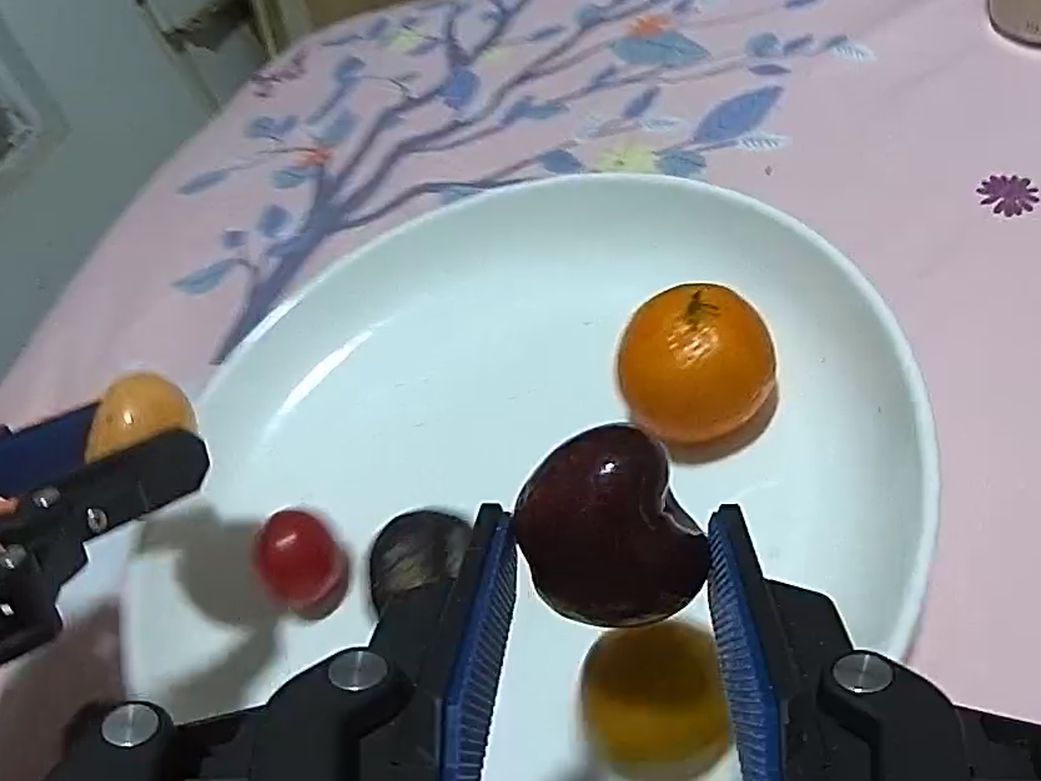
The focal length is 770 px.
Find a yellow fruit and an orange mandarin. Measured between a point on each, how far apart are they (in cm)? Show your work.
Yellow fruit: at (654, 706), depth ≈ 14.7 cm
Orange mandarin: at (694, 362), depth ≈ 20.6 cm
Offset across the image ≈ 7.1 cm
Depth offset = 20.6 - 14.7 = 5.9 cm
Straight-line distance = √(offset across the image² + depth offset²) = √(7.1² + 5.9²) = 9.2 cm
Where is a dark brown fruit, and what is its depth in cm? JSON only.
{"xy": [416, 549], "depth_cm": 19.9}
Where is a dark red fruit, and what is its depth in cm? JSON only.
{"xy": [613, 543], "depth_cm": 11.1}
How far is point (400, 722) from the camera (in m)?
0.072
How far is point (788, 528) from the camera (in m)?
0.200
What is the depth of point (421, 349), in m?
0.290
